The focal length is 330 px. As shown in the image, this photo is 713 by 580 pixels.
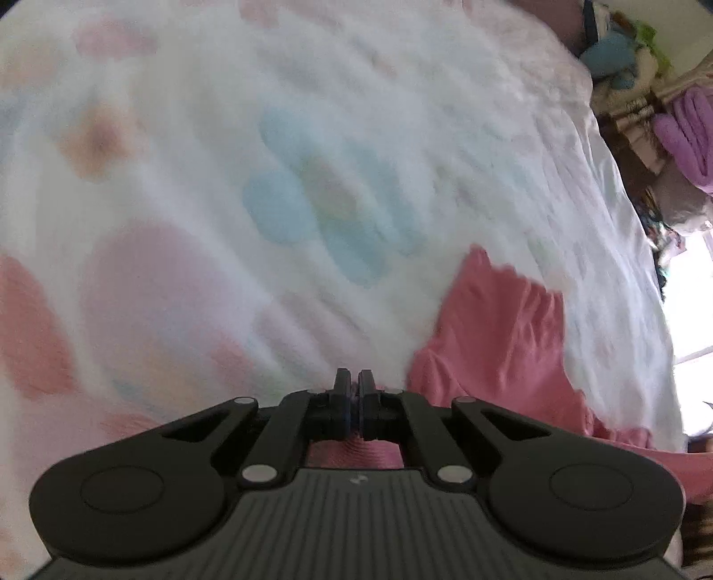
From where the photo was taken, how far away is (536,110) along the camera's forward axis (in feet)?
2.089

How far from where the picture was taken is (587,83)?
3.157 feet

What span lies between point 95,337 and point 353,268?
16.7 cm

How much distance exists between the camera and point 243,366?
0.156 metres

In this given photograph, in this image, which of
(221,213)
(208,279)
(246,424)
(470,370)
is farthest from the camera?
(470,370)

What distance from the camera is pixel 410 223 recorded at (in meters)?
0.271

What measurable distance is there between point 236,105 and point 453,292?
233 mm

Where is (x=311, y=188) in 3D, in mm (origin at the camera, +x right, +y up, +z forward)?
(-35, 81, 234)

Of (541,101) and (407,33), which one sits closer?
(407,33)

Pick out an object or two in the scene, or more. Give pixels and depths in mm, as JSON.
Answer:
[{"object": "pink garment", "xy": [503, 338], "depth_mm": 258}]

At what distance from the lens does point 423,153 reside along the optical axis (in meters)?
0.320

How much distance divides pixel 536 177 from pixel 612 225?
35.8 centimetres

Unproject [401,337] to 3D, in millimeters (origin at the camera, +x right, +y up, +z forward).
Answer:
(28, -26, 223)

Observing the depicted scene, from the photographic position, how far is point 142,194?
0.530 ft

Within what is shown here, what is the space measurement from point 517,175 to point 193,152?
404 mm

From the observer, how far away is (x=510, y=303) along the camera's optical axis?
0.887ft

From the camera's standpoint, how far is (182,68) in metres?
0.210

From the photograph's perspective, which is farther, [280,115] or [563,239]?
[563,239]
